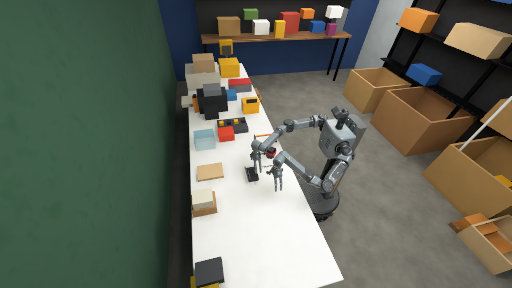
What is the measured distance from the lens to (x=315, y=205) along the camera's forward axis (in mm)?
2461

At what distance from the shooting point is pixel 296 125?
2.01 m

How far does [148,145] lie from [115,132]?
0.70 m

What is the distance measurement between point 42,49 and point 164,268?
2.00 m

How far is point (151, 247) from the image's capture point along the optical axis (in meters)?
1.77

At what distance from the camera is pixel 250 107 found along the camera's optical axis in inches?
108.67

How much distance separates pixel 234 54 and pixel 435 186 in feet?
14.97

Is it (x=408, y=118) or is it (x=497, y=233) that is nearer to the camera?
(x=497, y=233)

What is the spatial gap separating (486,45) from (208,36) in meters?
4.33

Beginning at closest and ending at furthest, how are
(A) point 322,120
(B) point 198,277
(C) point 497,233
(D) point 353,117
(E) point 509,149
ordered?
(B) point 198,277
(D) point 353,117
(A) point 322,120
(C) point 497,233
(E) point 509,149

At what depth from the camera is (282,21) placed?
3.93m

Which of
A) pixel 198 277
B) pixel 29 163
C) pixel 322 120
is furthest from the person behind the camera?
pixel 322 120

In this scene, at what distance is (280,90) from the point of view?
4.90 metres

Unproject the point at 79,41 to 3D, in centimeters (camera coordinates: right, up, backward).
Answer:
(-97.2, 56.4, -114.0)

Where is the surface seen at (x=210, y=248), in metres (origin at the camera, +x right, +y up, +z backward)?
(-0.345, -0.793, -1.571)

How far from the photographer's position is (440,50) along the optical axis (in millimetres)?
3561

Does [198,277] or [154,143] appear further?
[154,143]

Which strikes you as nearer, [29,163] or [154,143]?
[29,163]

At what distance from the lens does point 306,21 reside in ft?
14.85

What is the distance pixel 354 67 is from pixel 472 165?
4.23m

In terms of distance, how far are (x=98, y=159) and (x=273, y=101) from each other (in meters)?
3.75

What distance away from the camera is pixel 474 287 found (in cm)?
214.4

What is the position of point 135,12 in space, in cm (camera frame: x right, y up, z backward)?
(-134.4, 146.7, -231.0)
